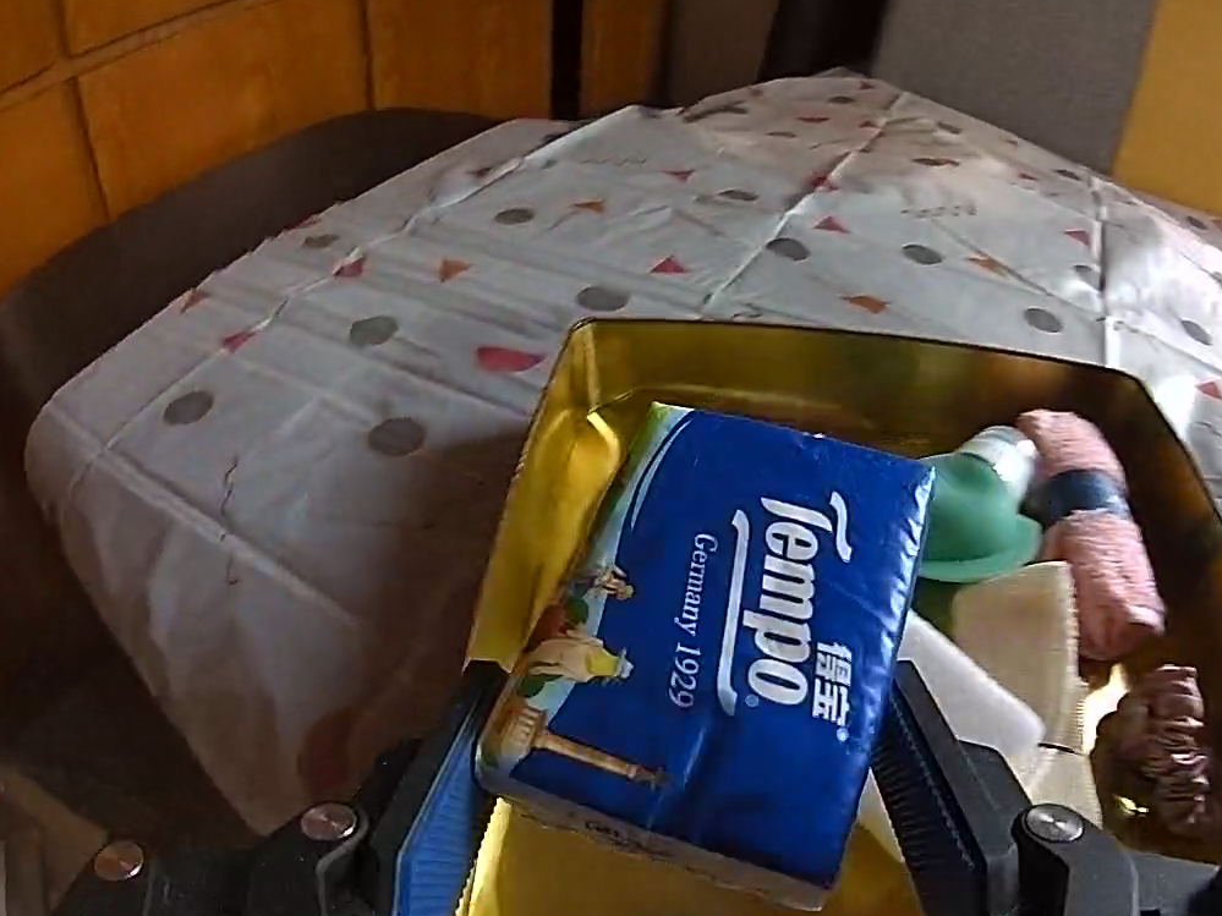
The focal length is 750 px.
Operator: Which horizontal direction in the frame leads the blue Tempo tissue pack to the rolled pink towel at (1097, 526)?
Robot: right
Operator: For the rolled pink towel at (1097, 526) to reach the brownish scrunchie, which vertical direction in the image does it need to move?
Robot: down
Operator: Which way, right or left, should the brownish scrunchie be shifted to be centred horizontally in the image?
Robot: left
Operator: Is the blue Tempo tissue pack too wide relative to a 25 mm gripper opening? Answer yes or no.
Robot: yes
